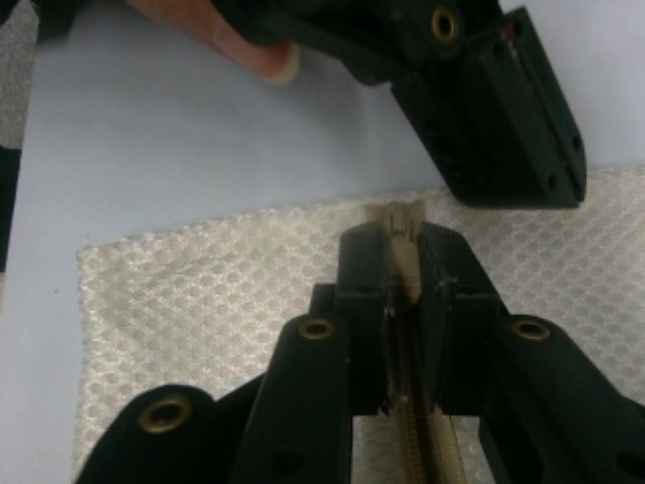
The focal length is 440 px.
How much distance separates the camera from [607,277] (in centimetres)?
11.0

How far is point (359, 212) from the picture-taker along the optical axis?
0.121m

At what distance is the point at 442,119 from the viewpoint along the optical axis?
0.267ft

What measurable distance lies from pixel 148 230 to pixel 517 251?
102 millimetres

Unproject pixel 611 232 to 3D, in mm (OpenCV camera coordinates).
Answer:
(78, -2, 113)

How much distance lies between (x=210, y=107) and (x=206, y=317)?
0.065 m

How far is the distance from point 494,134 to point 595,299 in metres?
0.061

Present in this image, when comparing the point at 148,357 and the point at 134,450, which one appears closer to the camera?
the point at 134,450

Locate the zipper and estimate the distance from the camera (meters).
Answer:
[402, 303], 0.091 meters

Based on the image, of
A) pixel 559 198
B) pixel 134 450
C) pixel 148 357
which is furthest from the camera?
pixel 148 357

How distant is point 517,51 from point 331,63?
0.079 metres

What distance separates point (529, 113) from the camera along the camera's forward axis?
2.88 inches

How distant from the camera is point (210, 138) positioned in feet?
0.442

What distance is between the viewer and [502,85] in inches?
2.76

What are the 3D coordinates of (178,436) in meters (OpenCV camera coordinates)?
(-0.017, 0.023, 0.053)

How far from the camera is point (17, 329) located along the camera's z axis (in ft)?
0.400

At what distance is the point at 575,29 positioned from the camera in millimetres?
136

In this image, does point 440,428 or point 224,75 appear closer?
point 440,428
